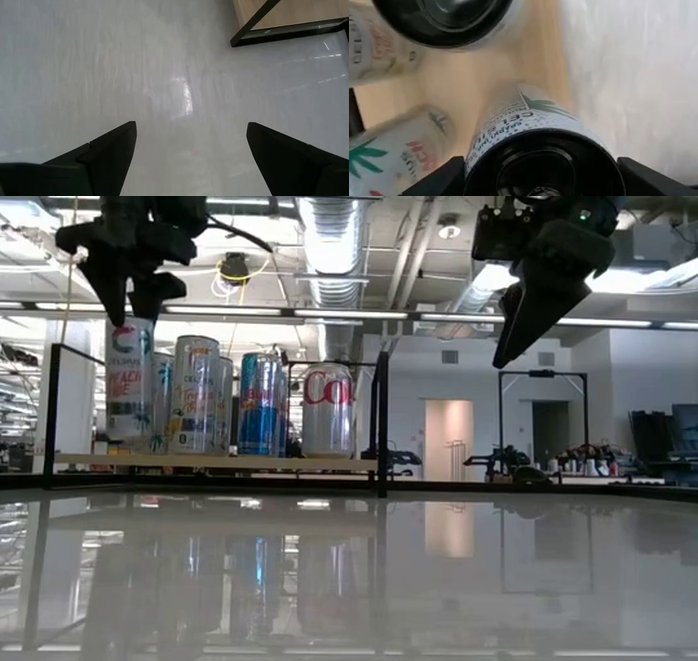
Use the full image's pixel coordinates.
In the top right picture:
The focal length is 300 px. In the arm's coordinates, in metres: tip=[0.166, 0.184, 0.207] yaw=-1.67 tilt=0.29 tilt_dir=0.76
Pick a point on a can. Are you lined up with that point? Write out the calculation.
Can: pixel (541, 192)
Going straight down, the gripper lands at: (542, 172)
Gap right in the picture: about 0.002 m
Gap up in the picture: about 0.000 m
Picture right, in the arm's axes = (cos(yaw), sin(yaw)) = (cos(-1.67), sin(-1.67)) = (-0.099, -0.995)
Picture up, in the arm's axes = (-sin(yaw), cos(yaw)) = (0.995, -0.099)
Move = gap right * picture right + gap up * picture up = 0.002 * (-0.099, -0.995) + 0.000 * (0.995, -0.099) = (0.000, -0.002) m
New position = tip + move = (0.166, 0.184) + (0.000, -0.002) = (0.166, 0.182) m
Length of the move = sqrt(0.000^2 + (-0.002)^2) = 0.002 m
Lined up (within 0.02 m)? 0.002 < 0.02, so yes
